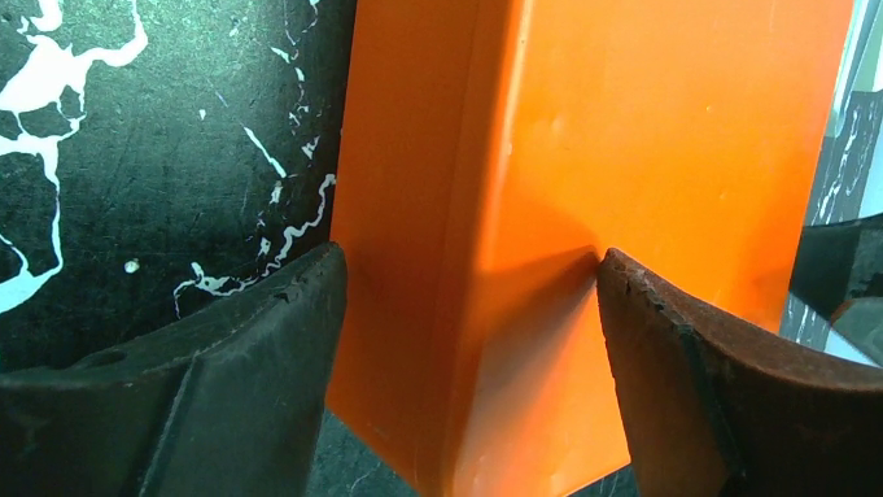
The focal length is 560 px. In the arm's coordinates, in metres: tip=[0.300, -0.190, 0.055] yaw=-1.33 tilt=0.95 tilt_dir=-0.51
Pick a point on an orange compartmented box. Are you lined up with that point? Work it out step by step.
Orange compartmented box: at (600, 22)
Where the gripper would land if it went straight down: (469, 257)
Gap right in the picture ≈ 0.016 m
Gap up in the picture ≈ 0.060 m
Picture right, in the arm's axes = (cos(yaw), sin(yaw)) = (cos(-1.33), sin(-1.33)) = (0.238, -0.971)
Picture up, in the arm's axes = (-sin(yaw), cos(yaw)) = (0.971, 0.238)
Move = gap right * picture right + gap up * picture up = 0.016 * (0.238, -0.971) + 0.060 * (0.971, 0.238) = (0.062, -0.001) m
Goal = tip + move = (0.300, -0.190) + (0.062, -0.001) = (0.362, -0.191) m
Length of the move = sqrt(0.062^2 + (-0.001)^2) = 0.062 m
Lined up (within 0.02 m)? 0.062 >= 0.02, so no
